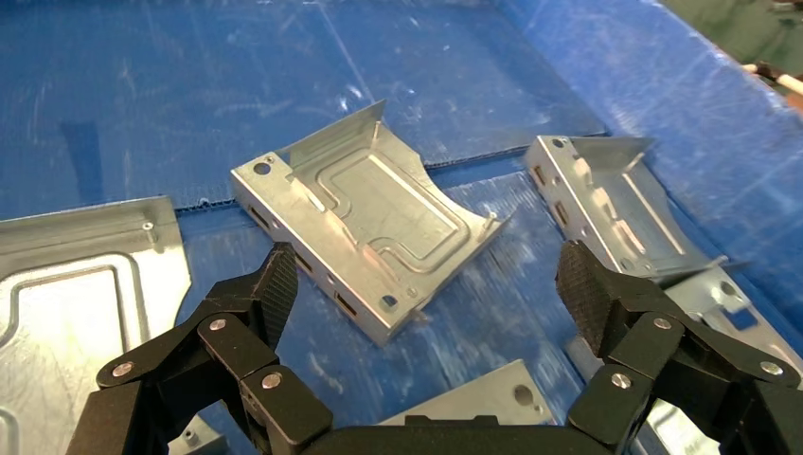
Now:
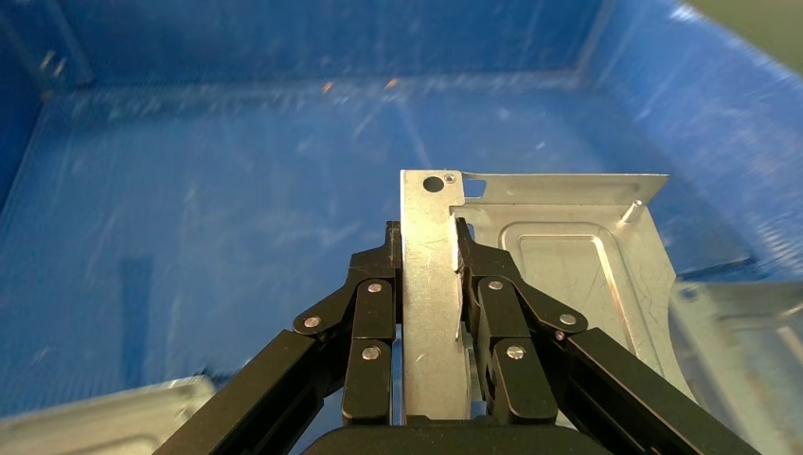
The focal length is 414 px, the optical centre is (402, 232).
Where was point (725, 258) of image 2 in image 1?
[589, 132]
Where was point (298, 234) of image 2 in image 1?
[236, 107]
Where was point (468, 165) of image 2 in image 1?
[384, 60]
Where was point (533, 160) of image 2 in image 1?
[440, 58]
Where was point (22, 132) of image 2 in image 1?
out of view
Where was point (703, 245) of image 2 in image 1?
[573, 123]
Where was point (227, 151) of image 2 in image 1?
[155, 38]
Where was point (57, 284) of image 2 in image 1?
out of view
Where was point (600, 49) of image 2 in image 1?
out of view
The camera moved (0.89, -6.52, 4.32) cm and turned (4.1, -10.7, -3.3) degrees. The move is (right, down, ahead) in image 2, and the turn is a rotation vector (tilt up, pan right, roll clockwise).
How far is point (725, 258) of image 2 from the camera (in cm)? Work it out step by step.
Match in image 1: (589, 132)
Lens distortion: small
Corrected for the turn = (589, 132) rotated by (-4.1, 10.7, 3.3) degrees = (694, 168)
Shift in y = 168 - 258 = -90 px
Pixels from centre = 168 - 232 = -64 px
Depth = (focal length × move down - pixels from centre × move ahead) / shift = (414 × (-6.52) - (-64) × 4.32) / (-90) = (-2699.28 - (-276.48)) / (-90) = -2422.8 / (-90) = 26.9 cm
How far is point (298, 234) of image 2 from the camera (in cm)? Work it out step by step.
Match in image 1: (236, 107)
Lens distortion: small
Corrected for the turn = (236, 107) rotated by (-4.1, 10.7, 3.3) degrees = (329, 138)
Shift in y = 138 - 234 = -96 px
Pixels from centre = 138 - 232 = -94 px
Depth = (focal length × move down - pixels from centre × move ahead) / shift = (414 × (-6.52) - (-94) × 4.32) / (-96) = (-2699.28 - (-406.08)) / (-96) = -2293.2 / (-96) = 23.9 cm
